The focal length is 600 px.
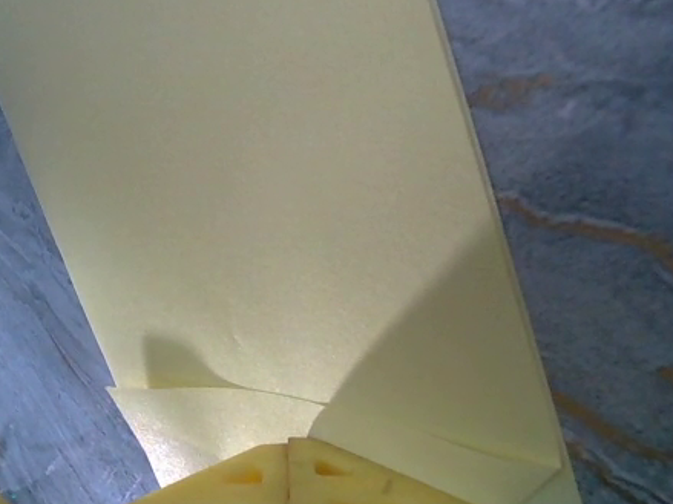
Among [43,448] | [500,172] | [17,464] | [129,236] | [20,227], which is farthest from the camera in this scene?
[17,464]

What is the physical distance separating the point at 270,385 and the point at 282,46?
0.165 ft

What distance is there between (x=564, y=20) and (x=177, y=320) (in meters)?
0.080

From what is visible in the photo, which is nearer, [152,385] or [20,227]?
[152,385]

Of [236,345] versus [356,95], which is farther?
[236,345]

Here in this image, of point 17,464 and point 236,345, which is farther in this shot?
point 17,464

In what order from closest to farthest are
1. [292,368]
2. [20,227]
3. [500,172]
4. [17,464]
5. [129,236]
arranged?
[500,172] → [292,368] → [129,236] → [20,227] → [17,464]

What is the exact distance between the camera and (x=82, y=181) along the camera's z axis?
11.6 cm

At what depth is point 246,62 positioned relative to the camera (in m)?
0.072

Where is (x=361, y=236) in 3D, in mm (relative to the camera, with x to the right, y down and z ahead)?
(3, -2, 69)

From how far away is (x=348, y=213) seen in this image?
69mm

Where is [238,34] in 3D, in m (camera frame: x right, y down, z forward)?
(-0.012, -0.026, 0.071)

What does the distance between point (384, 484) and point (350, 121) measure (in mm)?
45

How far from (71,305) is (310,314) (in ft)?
0.322

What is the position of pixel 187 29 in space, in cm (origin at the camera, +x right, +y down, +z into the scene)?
(-2.0, -2.9, 7.7)

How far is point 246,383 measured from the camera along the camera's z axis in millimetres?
97

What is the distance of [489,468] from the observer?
6.7 cm

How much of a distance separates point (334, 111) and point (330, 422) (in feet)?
0.143

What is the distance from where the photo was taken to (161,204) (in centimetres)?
9.6

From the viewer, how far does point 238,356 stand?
0.095m

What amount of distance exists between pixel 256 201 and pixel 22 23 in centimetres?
7.4

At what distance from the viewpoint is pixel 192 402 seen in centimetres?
11.3

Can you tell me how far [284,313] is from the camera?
0.272ft
